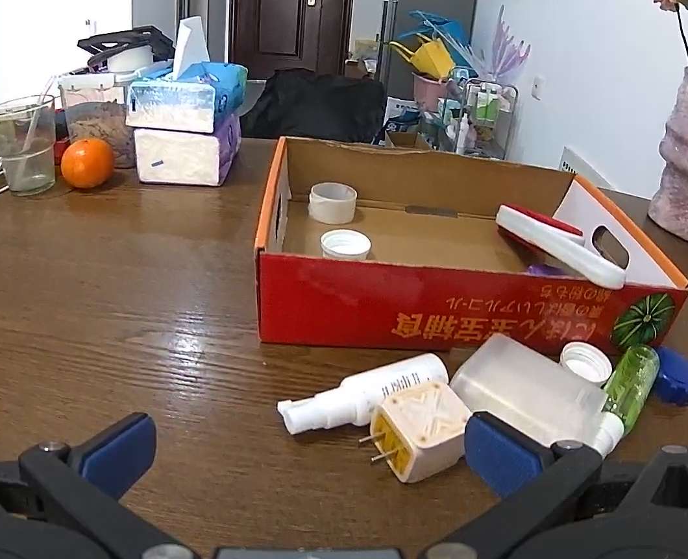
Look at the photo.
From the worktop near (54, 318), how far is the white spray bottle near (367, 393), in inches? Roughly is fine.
It's about 9in.

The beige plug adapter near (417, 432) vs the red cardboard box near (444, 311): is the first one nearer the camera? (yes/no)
yes

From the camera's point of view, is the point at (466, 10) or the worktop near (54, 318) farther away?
The point at (466, 10), by depth.

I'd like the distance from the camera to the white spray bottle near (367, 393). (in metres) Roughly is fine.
About 0.26m from the camera.

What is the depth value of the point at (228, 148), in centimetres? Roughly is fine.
The point at (228, 148) sits about 55cm away.

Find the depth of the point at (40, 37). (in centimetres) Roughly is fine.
Estimated at 223cm.

